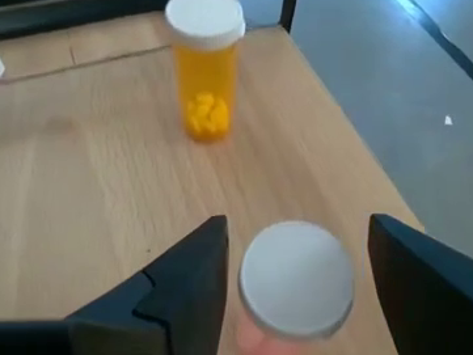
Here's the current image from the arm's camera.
(1) Shove the orange bottle seen at 202,64 away from the pink bottle seen at 288,290: does it go right or left in this picture? Format: JSON
Solution: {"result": "left"}
(2) Suppose the pink bottle seen at 288,290 is pushed on its right side, camera view. Does it slide toward the orange bottle seen at 202,64? Format: JSON
Solution: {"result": "yes"}
(3) If you cropped rows off the top of the photo one at a time, which of the orange bottle seen at 202,64 or the pink bottle seen at 288,290 would disappear first? Format: JSON
Solution: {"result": "the orange bottle"}
